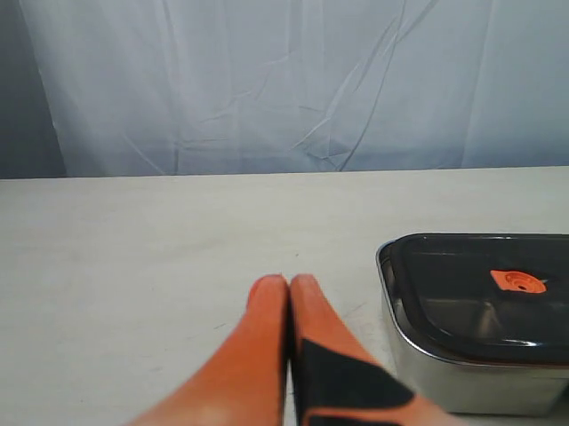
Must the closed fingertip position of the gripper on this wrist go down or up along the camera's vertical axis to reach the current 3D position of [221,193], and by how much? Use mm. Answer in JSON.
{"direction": "up", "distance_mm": 31}

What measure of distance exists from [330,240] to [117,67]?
0.43 meters

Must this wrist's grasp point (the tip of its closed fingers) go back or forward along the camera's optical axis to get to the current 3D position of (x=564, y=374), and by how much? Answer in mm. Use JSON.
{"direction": "forward", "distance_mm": 167}

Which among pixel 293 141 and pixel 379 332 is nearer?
pixel 379 332

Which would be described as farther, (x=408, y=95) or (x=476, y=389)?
(x=408, y=95)

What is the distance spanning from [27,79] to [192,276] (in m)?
0.45

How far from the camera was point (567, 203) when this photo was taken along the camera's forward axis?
0.64m

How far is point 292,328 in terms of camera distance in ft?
0.33

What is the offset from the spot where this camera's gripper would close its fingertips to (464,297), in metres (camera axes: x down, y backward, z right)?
(0.046, -0.211, 0.134)

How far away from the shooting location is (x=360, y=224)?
568 millimetres

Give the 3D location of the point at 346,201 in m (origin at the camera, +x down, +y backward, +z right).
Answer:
(0.012, -0.627, 0.091)

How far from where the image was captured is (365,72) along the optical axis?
0.72m

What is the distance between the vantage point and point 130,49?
26.51 inches

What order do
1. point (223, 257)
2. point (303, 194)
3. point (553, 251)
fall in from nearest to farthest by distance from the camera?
point (553, 251), point (223, 257), point (303, 194)

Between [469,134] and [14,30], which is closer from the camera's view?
[14,30]

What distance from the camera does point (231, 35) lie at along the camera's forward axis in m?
0.68

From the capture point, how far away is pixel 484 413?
0.32 m

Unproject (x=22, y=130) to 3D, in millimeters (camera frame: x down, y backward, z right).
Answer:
(-100, -697, -410)

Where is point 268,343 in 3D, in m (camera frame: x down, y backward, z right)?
(0.028, -0.082, -0.003)

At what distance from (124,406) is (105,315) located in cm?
10.7

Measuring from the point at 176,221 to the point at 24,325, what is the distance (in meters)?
0.21

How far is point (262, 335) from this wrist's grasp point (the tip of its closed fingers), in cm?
3.6

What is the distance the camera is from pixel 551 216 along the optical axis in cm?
59.8

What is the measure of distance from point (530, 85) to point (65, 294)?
75.8 centimetres

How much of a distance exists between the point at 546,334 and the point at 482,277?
0.07 meters

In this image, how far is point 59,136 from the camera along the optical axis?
729 millimetres

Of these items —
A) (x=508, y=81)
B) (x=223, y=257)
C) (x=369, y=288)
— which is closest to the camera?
(x=369, y=288)
